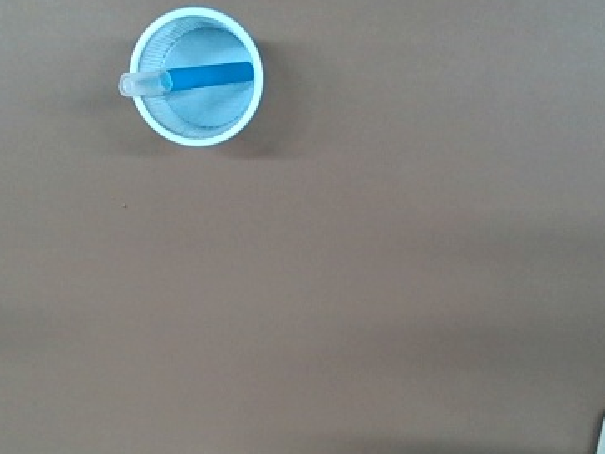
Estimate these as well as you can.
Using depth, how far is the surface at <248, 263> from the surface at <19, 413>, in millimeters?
I'd say 267mm.
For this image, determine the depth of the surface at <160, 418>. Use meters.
The depth is 0.593m.
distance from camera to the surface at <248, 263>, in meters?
Maybe 0.564m.
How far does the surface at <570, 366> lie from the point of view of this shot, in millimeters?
About 597mm from the camera.
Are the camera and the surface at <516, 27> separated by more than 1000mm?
No.
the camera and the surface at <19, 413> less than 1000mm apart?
Yes.
